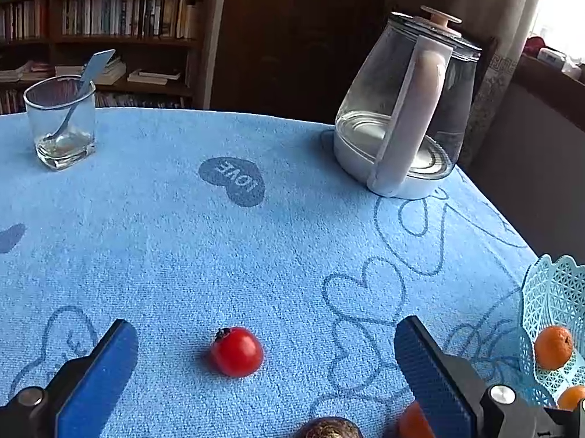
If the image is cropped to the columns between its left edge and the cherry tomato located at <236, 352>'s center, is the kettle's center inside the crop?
no

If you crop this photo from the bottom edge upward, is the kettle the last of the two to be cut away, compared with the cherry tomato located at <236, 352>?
yes

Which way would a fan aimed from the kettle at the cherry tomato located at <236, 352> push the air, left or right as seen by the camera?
left

